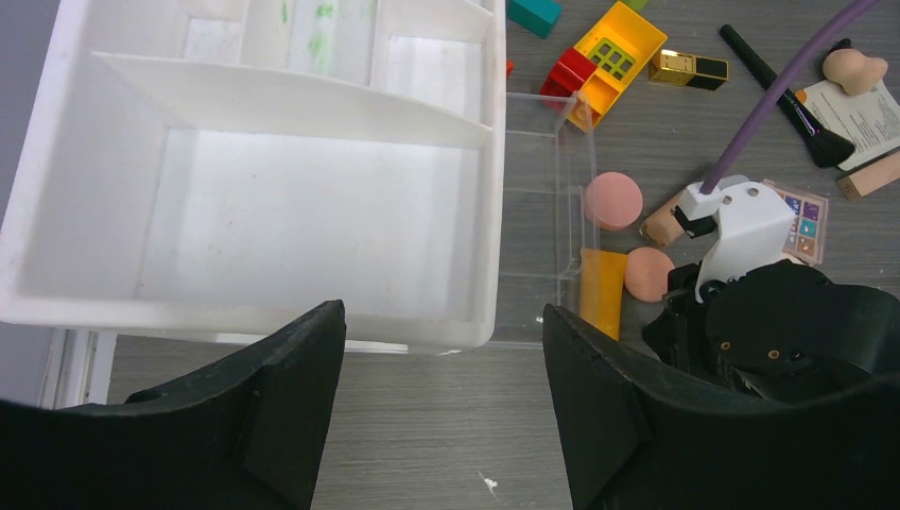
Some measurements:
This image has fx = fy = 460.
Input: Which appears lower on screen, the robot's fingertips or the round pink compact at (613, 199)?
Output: the robot's fingertips
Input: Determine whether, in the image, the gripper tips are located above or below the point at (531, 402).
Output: above
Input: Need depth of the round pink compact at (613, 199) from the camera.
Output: 17.2in
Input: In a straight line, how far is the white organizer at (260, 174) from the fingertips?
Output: 4.9in
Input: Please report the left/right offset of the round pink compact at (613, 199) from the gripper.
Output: right 6.3in
